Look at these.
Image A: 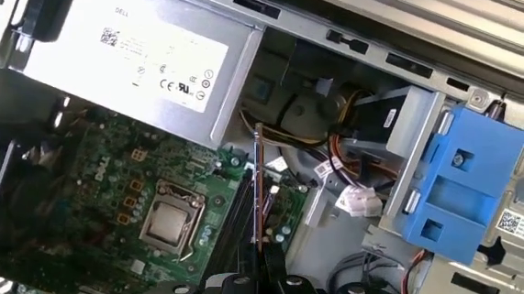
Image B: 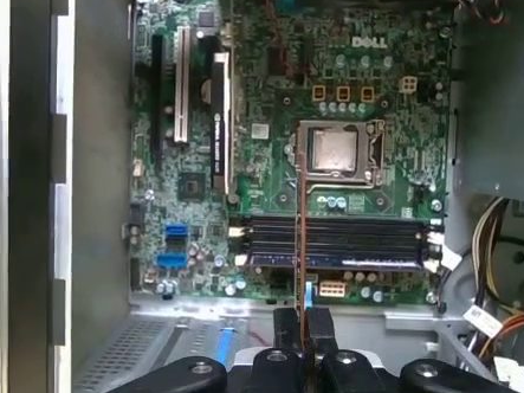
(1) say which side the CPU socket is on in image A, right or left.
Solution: left
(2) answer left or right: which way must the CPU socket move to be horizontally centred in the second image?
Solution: left
